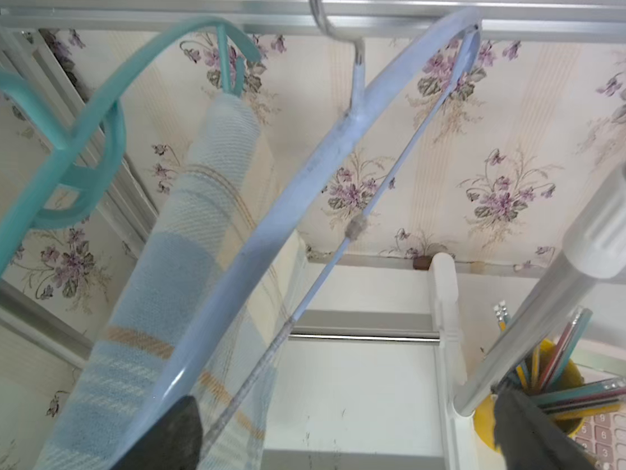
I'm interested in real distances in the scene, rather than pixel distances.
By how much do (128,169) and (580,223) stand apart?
0.552m

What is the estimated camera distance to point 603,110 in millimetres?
373

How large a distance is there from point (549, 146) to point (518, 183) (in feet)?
0.209

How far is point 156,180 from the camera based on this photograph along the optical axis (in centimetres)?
57.5

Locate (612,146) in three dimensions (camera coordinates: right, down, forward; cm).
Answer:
(35.5, -9.7, 40.4)

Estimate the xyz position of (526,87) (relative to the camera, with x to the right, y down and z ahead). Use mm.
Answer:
(229, -148, 369)

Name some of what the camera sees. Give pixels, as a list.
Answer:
- pale blue hanger [279, 226]
- blue plaid scarf [170, 273]

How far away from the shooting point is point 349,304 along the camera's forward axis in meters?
0.565

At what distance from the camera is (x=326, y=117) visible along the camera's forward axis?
1.446 ft

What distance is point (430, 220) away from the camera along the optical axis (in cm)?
54.8

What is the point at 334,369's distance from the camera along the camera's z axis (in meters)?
0.518

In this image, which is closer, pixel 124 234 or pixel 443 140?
pixel 443 140

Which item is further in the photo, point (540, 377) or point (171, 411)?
point (540, 377)

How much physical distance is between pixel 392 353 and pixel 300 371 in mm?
124

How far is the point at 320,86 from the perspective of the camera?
16.15 inches

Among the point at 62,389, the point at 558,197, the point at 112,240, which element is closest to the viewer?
the point at 558,197

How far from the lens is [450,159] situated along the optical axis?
18.07 inches

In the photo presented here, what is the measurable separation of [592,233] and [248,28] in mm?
298
